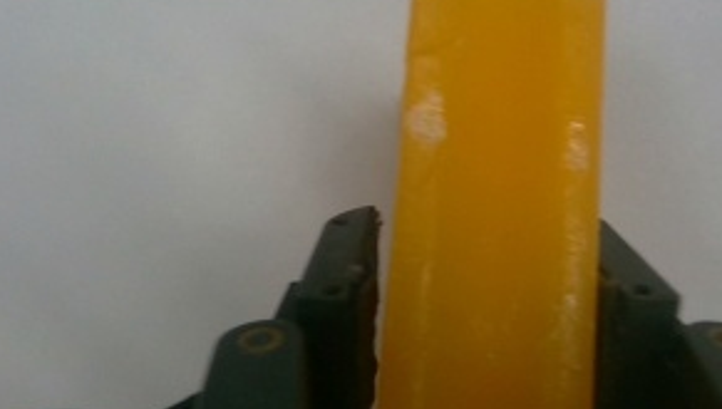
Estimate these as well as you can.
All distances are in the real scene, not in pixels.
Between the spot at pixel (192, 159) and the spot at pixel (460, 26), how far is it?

About 92 mm, straight-line.

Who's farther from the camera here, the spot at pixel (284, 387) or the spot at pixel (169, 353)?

The spot at pixel (169, 353), I'd say.

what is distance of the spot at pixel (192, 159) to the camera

Estimated at 145 mm.

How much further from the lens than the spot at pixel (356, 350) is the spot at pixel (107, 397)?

It's 63 mm farther away.

